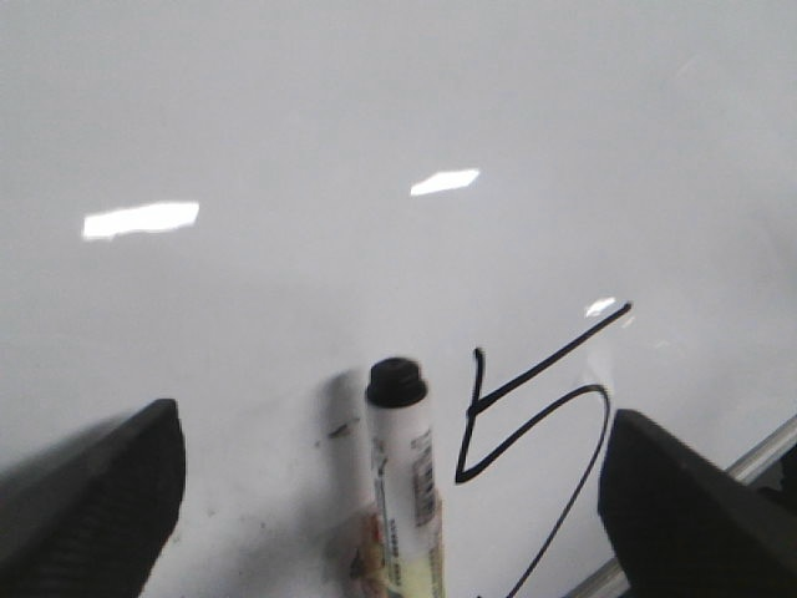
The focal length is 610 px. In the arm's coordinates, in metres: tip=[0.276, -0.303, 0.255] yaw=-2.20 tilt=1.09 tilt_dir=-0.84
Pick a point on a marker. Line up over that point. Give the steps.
Marker: pixel (405, 474)
Going straight down, the gripper lands at: (282, 553)
Gap right in the image ≈ 0.022 m
Gap up in the image ≈ 0.015 m
Image right, in the arm's axes = (cos(yaw), sin(yaw)) = (cos(-2.20), sin(-2.20)) = (-0.589, -0.808)
Image up, in the arm's axes = (-sin(yaw), cos(yaw)) = (0.808, -0.589)
Move = gap right * image right + gap up * image up = 0.022 * (-0.589, -0.808) + 0.015 * (0.808, -0.589) = (-0.001, -0.027) m
Target = tip + move = (0.276, -0.303) + (-0.001, -0.027) = (0.275, -0.330) m
Distance to move = sqrt((-0.001)^2 + (-0.027)^2) = 0.027 m
Lined up already (within 0.02 m)? 0.027 >= 0.02, so no
